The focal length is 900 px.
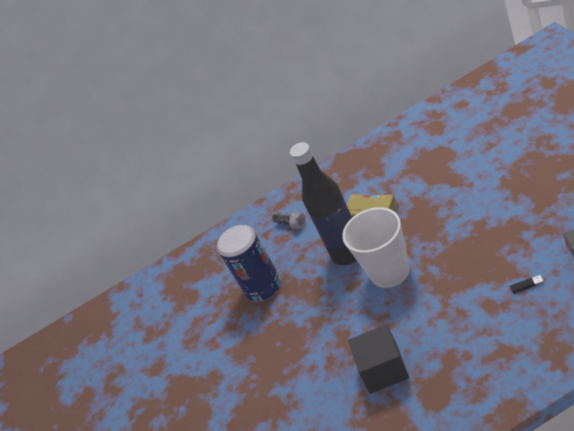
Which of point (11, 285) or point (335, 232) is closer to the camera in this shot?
point (335, 232)

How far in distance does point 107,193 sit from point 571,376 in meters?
0.971

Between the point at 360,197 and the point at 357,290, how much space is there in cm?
18.3

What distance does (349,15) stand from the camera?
177.2cm

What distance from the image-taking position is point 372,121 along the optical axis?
1933 mm

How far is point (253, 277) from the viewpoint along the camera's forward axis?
1.438m

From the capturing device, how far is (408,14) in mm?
1824

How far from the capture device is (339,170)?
1.643m

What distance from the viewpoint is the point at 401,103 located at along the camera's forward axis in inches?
76.27

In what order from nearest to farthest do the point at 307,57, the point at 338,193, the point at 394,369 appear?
1. the point at 394,369
2. the point at 338,193
3. the point at 307,57

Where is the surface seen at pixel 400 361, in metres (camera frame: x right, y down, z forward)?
(0.156, 0.200, 1.243)

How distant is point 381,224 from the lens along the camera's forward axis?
140.4 centimetres

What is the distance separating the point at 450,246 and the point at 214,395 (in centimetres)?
43.2

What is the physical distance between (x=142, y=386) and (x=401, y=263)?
1.503 ft

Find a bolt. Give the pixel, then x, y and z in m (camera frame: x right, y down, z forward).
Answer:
(290, 219), at (0.005, 0.007, 1.555)

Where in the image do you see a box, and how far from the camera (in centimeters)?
(378, 358), 124.7 centimeters

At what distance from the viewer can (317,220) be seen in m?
1.408

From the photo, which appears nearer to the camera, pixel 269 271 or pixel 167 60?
pixel 269 271

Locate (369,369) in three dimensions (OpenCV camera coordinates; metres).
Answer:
(0.113, 0.211, 1.242)
